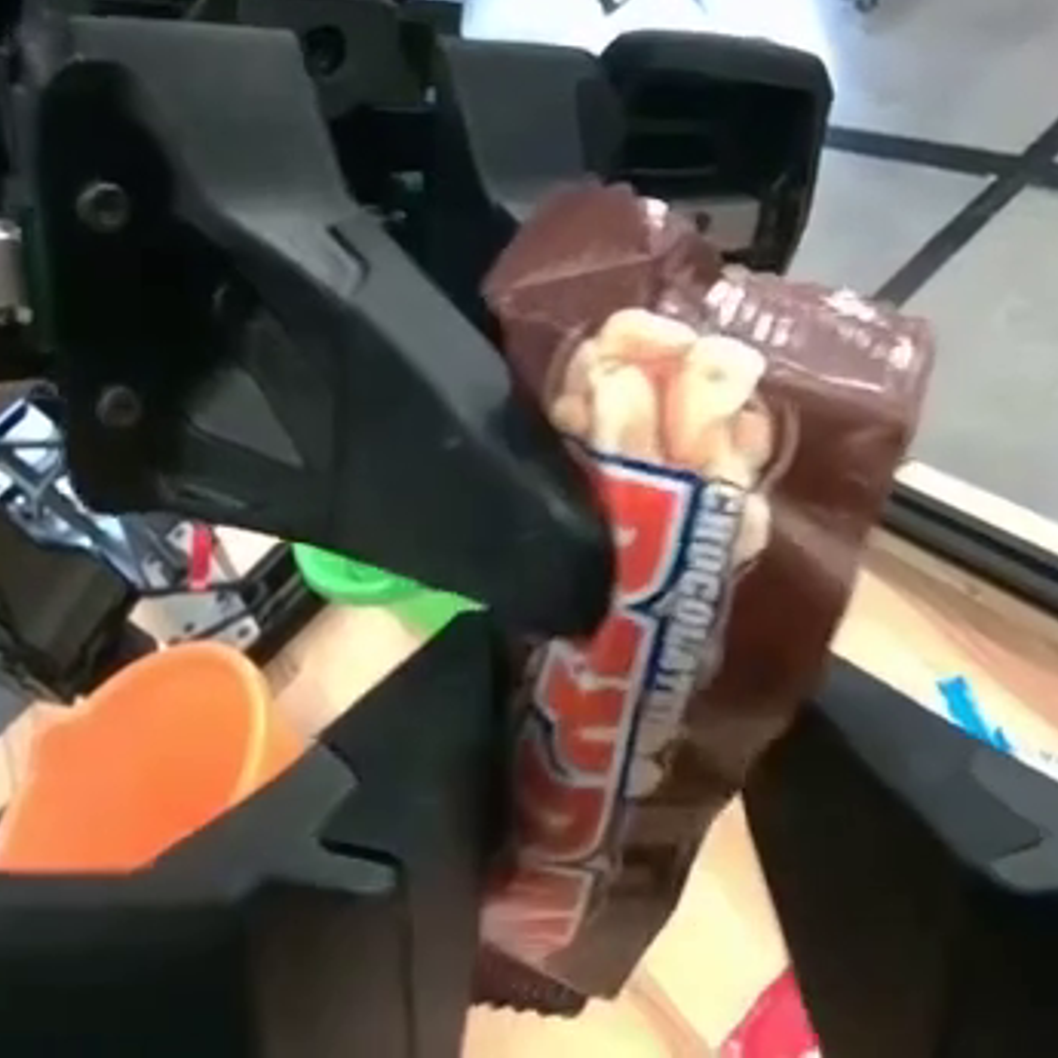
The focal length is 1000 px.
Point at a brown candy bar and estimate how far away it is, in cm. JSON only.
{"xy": [728, 381], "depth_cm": 7.6}
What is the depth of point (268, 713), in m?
0.445
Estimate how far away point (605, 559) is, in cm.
8.0
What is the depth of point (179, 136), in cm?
10.2
